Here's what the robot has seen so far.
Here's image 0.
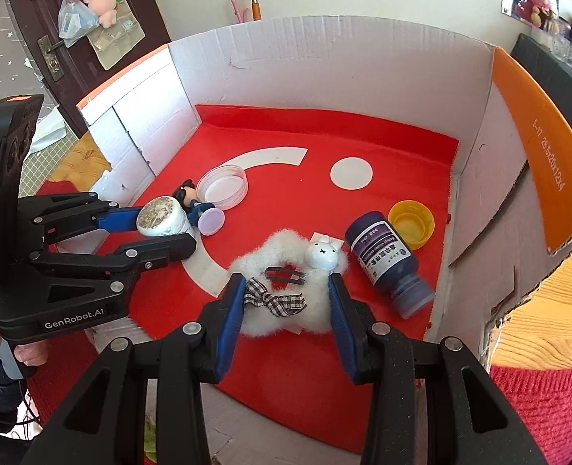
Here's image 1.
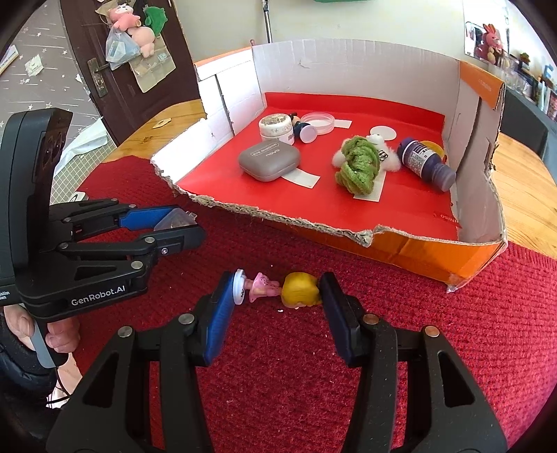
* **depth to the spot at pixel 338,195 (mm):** 164
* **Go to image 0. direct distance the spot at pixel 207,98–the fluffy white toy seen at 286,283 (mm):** 206
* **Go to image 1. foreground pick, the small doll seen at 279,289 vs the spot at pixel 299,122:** small doll seen at 279,289
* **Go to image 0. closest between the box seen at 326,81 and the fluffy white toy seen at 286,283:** fluffy white toy
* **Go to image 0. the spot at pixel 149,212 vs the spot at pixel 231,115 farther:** spot at pixel 231,115
